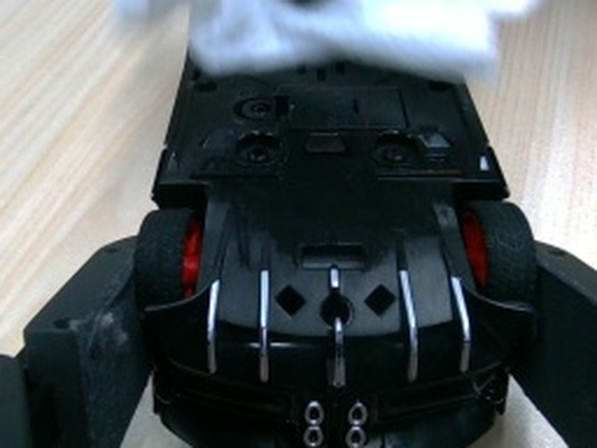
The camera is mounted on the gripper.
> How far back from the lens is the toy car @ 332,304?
7.3 centimeters.
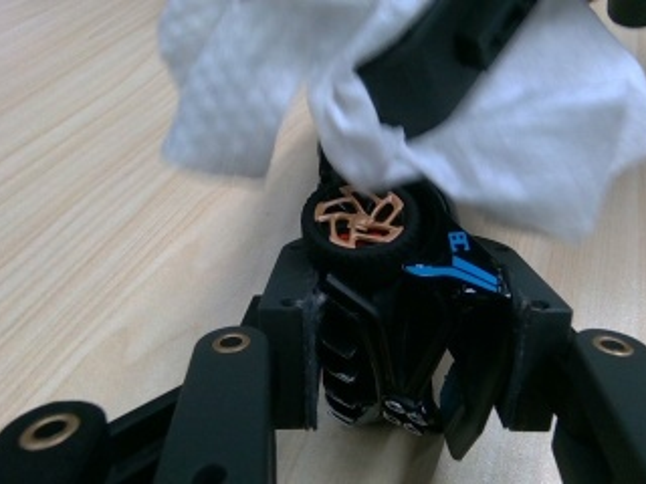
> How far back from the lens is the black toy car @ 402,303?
8.1 centimeters.
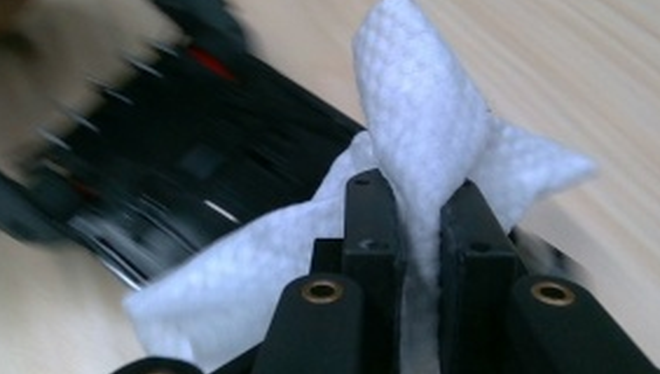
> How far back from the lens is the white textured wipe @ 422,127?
8.8 centimeters.
